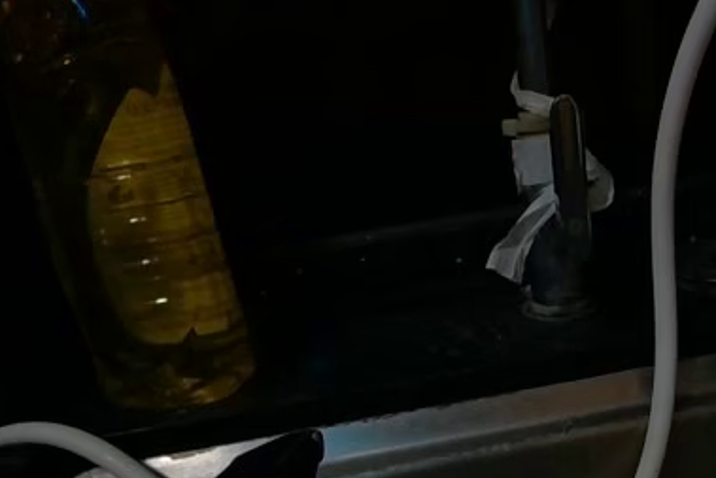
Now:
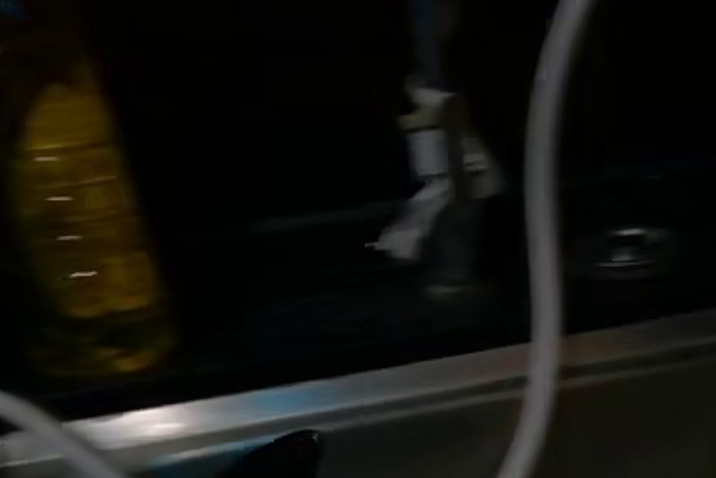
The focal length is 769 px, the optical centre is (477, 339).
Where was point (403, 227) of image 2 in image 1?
[508, 243]
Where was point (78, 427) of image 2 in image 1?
[158, 464]
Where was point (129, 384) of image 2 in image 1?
[208, 417]
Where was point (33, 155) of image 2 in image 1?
[112, 173]
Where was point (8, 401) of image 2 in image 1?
[84, 438]
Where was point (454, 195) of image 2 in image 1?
[558, 207]
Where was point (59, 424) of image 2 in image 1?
[137, 461]
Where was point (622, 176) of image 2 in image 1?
out of view
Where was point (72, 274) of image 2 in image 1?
[150, 300]
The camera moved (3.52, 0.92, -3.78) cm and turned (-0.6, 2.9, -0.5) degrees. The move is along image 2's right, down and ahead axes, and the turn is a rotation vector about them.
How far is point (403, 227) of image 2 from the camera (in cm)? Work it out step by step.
In image 1: (508, 243)
Lens distortion: small
Corrected for the turn = (508, 243) rotated by (0.6, -2.9, 0.5) degrees = (470, 235)
Shift in x = 470 - 403 = 67 px
Pixels from centre = 470 - 477 = -7 px
Depth = (focal length * move right - pixels from centre * move ahead) / shift = (769 * 3.52 - (-7) * (-3.78)) / 67 = (2706.88 - 26.46) / 67 = 2680.42 / 67 = 40.0 cm
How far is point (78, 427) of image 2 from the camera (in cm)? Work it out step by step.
In image 1: (158, 464)
Lens distortion: small
Corrected for the turn = (158, 464) rotated by (0.6, -2.9, 0.5) degrees = (111, 455)
Shift in x = 111 - 78 = 33 px
Pixels from centre = 111 - 477 = -366 px
Depth = (focal length * move right - pixels from centre * move ahead) / shift = (769 * 3.52 - (-366) * (-3.78)) / 33 = (2706.88 - 1383.48) / 33 = 1323.4 / 33 = 40.1 cm
